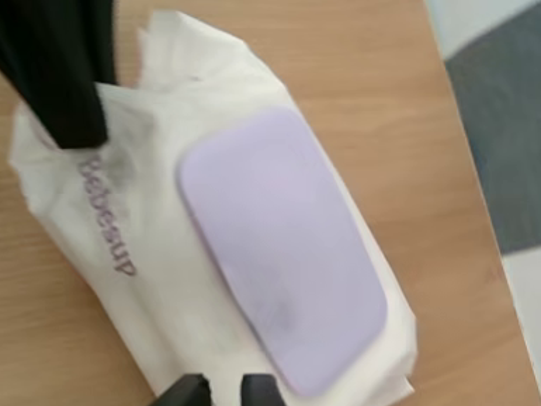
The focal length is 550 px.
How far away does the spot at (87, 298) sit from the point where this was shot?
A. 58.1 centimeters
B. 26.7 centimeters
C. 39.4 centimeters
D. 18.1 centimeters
B.
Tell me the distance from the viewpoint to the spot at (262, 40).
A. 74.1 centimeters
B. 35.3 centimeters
B.
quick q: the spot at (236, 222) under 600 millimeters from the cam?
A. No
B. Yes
B.
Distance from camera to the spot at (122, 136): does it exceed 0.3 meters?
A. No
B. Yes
A.
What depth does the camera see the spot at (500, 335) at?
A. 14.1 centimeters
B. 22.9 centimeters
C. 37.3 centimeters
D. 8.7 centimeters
C.
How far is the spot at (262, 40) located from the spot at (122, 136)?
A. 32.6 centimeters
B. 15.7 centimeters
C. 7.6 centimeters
B.
